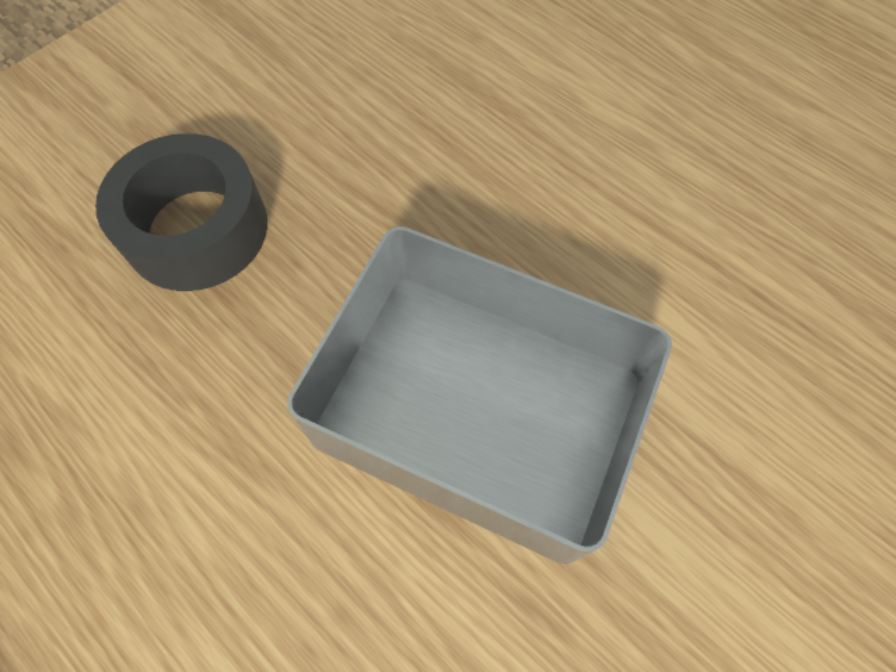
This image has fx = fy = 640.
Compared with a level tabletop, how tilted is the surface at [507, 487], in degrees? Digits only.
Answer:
0
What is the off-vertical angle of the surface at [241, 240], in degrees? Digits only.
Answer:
0
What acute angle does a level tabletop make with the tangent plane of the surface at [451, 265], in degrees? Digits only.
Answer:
90
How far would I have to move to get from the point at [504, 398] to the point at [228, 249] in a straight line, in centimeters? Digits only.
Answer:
23.3
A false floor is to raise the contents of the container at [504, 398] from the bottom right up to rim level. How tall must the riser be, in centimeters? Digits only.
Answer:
6.9
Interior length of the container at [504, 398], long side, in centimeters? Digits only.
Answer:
19.8
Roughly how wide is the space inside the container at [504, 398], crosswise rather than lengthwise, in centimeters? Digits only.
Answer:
14.6
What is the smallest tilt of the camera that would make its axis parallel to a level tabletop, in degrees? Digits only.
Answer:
65
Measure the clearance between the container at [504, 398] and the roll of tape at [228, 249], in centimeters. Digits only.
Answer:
11.1
